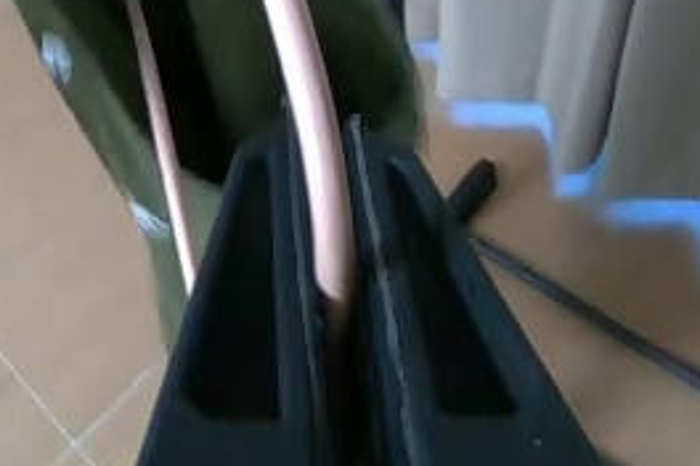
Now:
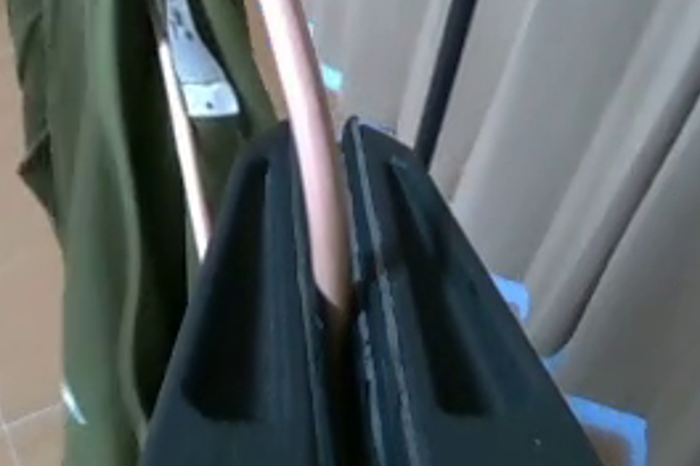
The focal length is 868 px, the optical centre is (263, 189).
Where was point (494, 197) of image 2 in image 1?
[478, 26]
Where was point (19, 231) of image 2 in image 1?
[11, 243]
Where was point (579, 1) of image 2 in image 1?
out of view
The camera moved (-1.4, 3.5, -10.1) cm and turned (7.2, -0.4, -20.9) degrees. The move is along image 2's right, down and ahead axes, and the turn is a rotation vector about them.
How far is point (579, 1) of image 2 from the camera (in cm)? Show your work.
Same point in image 1: out of view, so can't triangulate
Depth by eye ~ 90.0 cm
